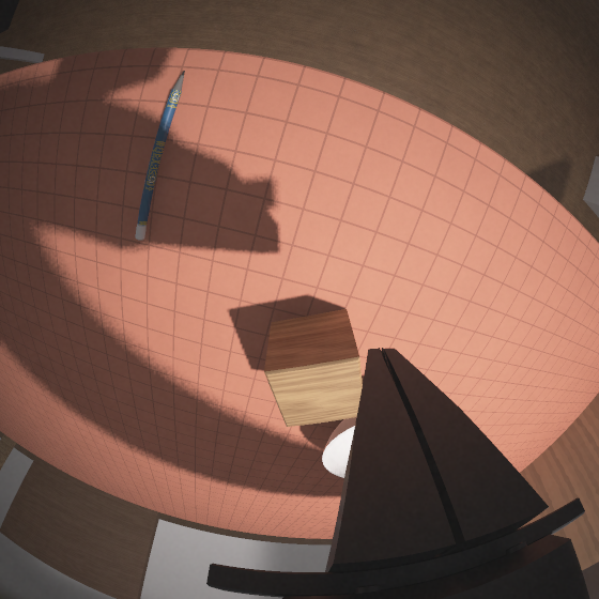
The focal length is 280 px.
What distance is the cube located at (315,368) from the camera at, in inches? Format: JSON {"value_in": 6}
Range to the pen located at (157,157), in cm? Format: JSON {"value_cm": 15}
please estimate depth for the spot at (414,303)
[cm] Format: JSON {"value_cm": 20}
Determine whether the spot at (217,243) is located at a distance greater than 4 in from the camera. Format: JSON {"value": true}
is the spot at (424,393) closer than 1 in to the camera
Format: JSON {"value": false}
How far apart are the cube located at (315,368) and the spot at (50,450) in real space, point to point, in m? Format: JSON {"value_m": 0.67}
